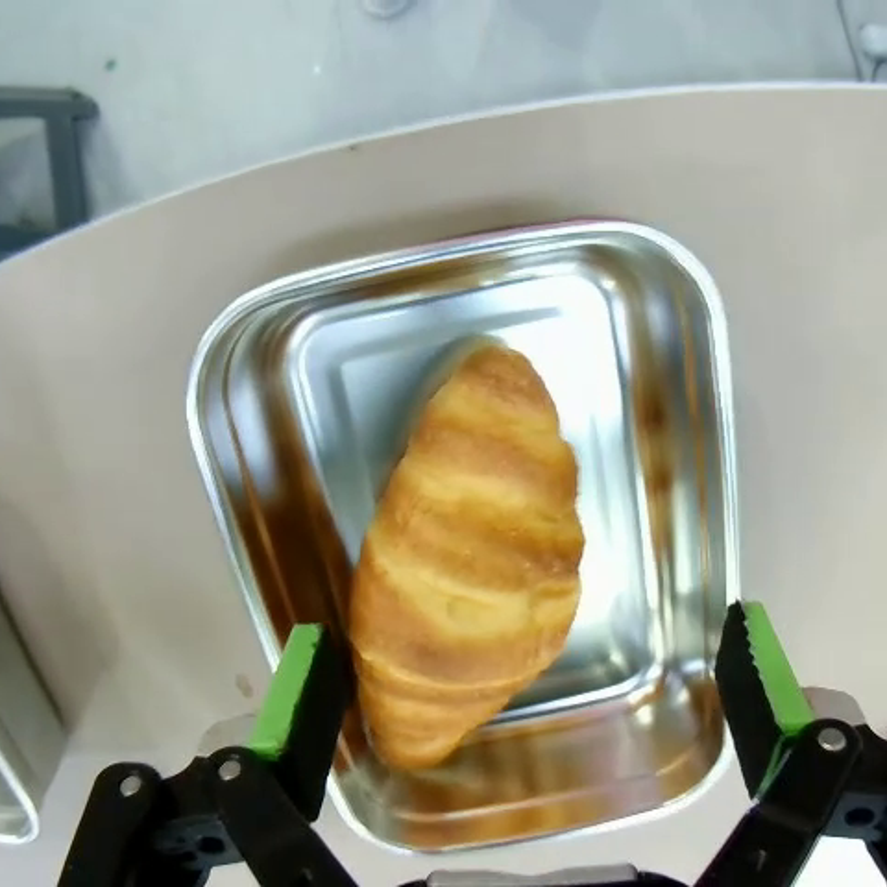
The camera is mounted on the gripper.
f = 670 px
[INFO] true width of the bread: 0.063 m
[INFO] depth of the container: 0.158 m
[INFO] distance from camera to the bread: 0.175 m
